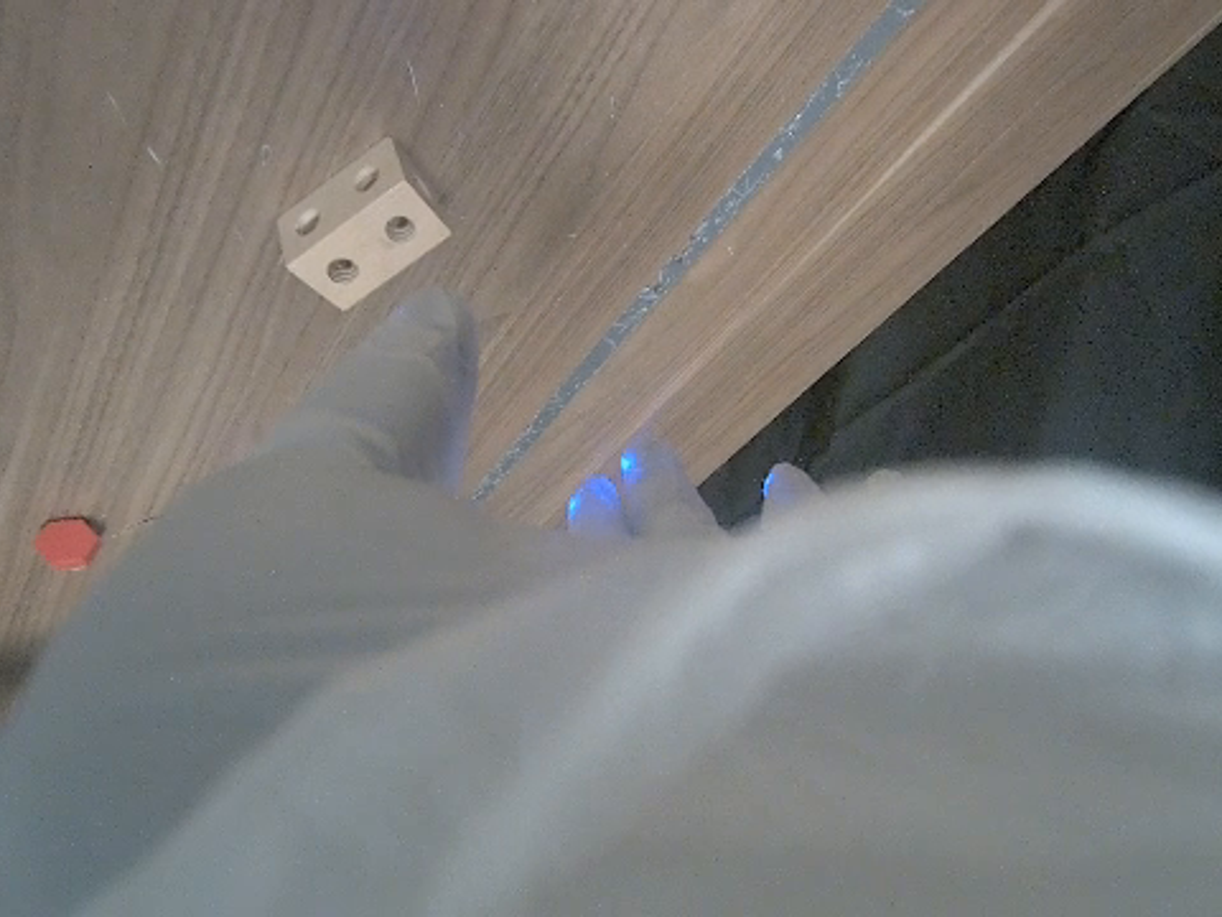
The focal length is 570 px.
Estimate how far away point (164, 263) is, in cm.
23.5
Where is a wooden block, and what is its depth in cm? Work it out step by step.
Location: (362, 227)
Edge pixels: (298, 273), (414, 189)
Span in pixels = sqrt((414 - 298)^2 + (273 - 189)^2) = 143 px
True span: about 5.9 cm
Distance = focal length * true span / span in pixels = 570 * 5.9 / 143 = 23.5 cm
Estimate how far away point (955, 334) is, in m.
0.518
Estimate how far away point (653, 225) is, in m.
0.336
